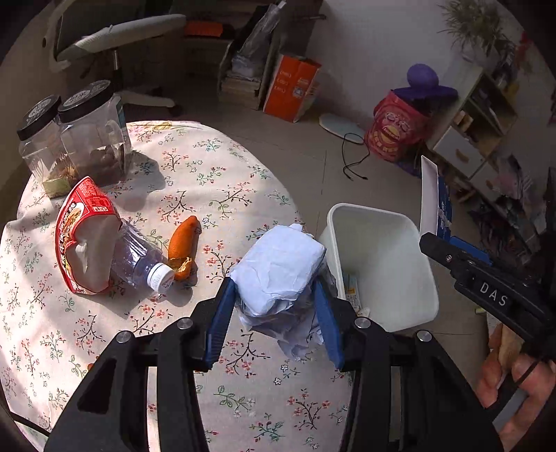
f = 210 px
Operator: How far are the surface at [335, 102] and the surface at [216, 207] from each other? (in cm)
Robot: approximately 117.1 cm
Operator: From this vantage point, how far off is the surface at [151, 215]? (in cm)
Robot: approximately 26.9 cm
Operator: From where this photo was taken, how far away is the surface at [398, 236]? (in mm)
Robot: approximately 411 mm
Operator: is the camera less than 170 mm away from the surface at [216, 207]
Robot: no
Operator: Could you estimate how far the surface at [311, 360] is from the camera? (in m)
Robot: approximately 0.219 m
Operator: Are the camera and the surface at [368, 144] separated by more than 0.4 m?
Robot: yes
